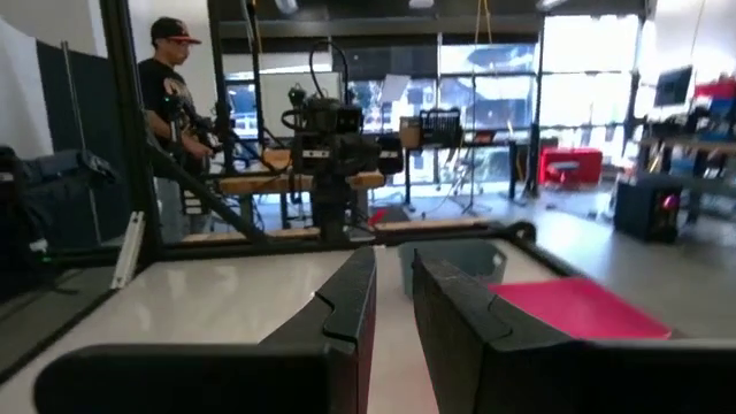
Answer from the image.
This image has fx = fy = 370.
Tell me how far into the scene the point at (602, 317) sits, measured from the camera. 0.41 m
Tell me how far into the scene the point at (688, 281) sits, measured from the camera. 2.51 m
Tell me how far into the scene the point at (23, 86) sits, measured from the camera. 2.36 m
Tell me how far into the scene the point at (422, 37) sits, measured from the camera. 4.14 m
